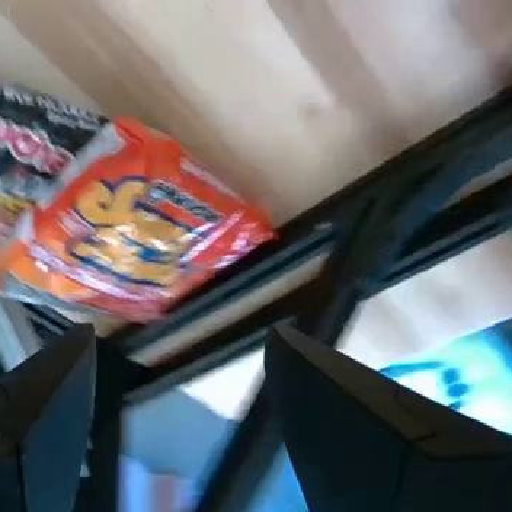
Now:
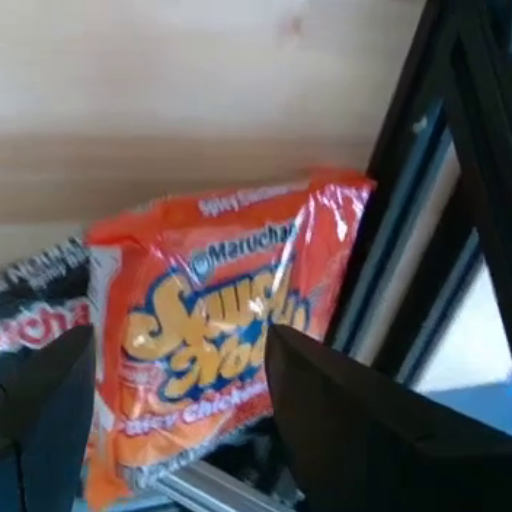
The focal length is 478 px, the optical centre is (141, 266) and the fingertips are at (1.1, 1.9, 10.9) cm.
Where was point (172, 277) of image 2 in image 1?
[140, 183]
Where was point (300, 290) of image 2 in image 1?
[189, 258]
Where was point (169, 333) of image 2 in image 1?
[110, 213]
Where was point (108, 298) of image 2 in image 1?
[92, 164]
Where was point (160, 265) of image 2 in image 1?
[139, 171]
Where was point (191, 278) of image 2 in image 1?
[148, 192]
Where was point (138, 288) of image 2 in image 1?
[115, 173]
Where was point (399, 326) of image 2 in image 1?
[207, 341]
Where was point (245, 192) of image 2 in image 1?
[211, 176]
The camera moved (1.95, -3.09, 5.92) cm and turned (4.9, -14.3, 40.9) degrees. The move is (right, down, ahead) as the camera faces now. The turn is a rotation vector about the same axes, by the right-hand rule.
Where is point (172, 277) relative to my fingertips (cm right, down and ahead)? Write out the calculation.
In image 1: (140, 183)
Lens distortion: small
Corrected for the turn = (140, 183) rotated by (-4.9, 14.3, -40.9) degrees = (210, 200)
Disparity in y = 200 - 277 = -77 px
Pixels from centre = 200 - 266 = -66 px
Depth = (focal length * move down - pixels from centre * move ahead) / disparity = (478 * (-3.09) - (-66) * 5.92) / (-77) = (-1477.02 - (-390.72)) / (-77) = -1086.3 / (-77) = 14.1 cm
Right of the camera = (x - centre x) * depth / focal length = (172 - 141) * 14.1 / 478 = 0.9 cm
Down from the camera = (y - centre y) * depth / focal length = (277 - 266) * 14.1 / 478 = 0.3 cm
From the fingertips = (right, down, depth) - fingertips = (0.9, 0.3, 14.1) - (1.1, 1.9, 10.9) = (-0.2, -1.6, 3.2) cm
Is that point where the fingertips would close? no
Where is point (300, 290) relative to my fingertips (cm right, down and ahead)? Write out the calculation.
In image 1: (189, 258)
Lens distortion: small
Corrected for the turn = (189, 258) rotated by (-4.9, 14.3, -40.9) degrees = (301, 223)
Disparity in y = 223 - 290 = -67 px
Pixels from centre = 223 - 266 = -43 px
Depth = (focal length * move down - pixels from centre * move ahead) / disparity = (478 * (-3.09) - (-43) * 5.92) / (-67) = (-1477.02 - (-254.56)) / (-67) = -1222.46 / (-67) = 18.2 cm
Right of the camera = (x - centre x) * depth / focal length = (300 - 141) * 18.2 / 478 = 6.1 cm
Down from the camera = (y - centre y) * depth / focal length = (290 - 266) * 18.2 / 478 = 0.9 cm
From the fingertips = (right, down, depth) - fingertips = (6.1, 0.9, 18.2) - (1.1, 1.9, 10.9) = (5.0, -1.0, 7.3) cm
Is that point where the fingertips would close? no
